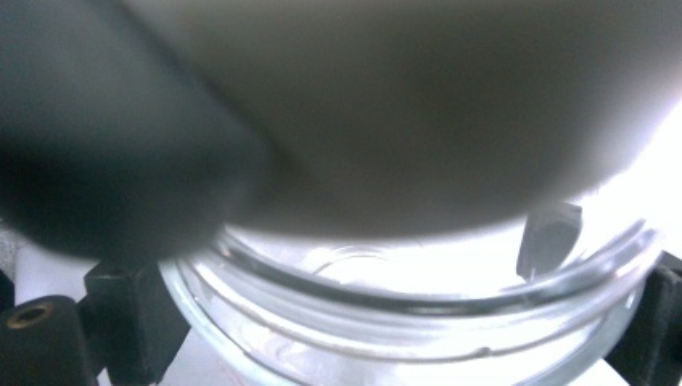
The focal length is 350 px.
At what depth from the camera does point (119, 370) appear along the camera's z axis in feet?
0.206

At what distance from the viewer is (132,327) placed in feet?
0.203

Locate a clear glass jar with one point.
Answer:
(402, 320)

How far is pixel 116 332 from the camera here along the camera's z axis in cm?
6.2
